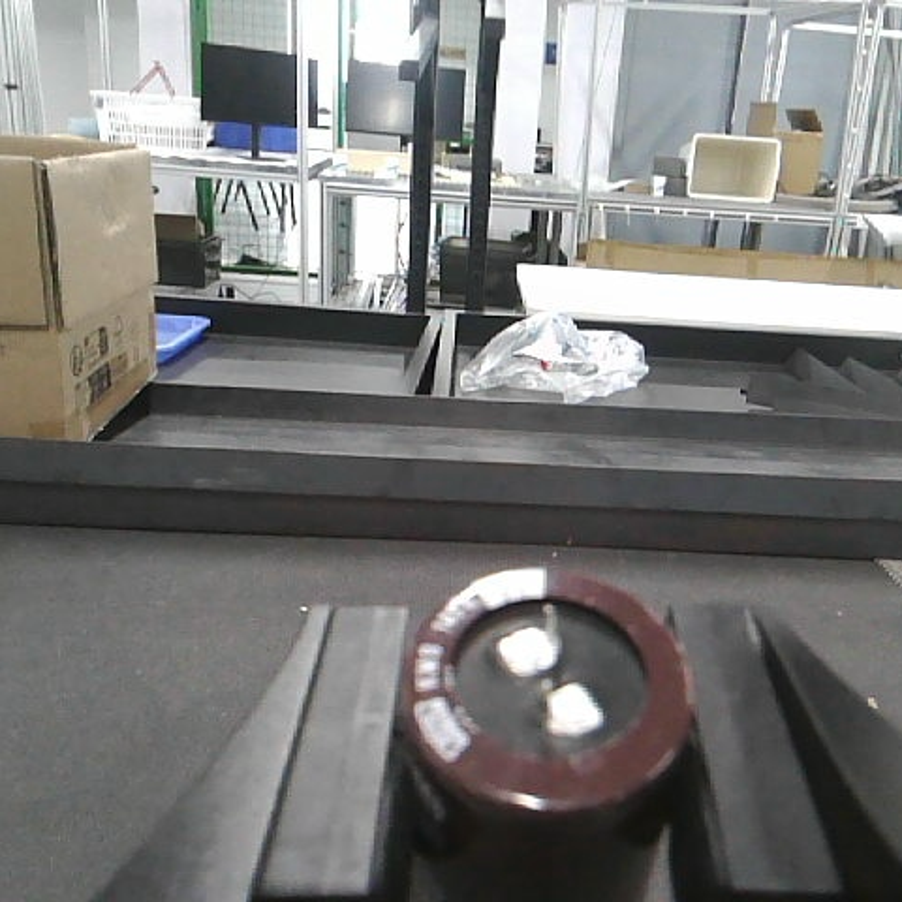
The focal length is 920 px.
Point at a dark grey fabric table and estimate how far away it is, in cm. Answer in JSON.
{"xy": [108, 641], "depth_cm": 62.7}
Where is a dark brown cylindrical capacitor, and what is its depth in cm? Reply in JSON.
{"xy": [547, 686], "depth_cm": 8.8}
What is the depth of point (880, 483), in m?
0.797
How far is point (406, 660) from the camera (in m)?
0.089
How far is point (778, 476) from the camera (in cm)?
79.3
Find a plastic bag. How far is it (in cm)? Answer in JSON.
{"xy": [555, 359], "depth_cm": 149.8}
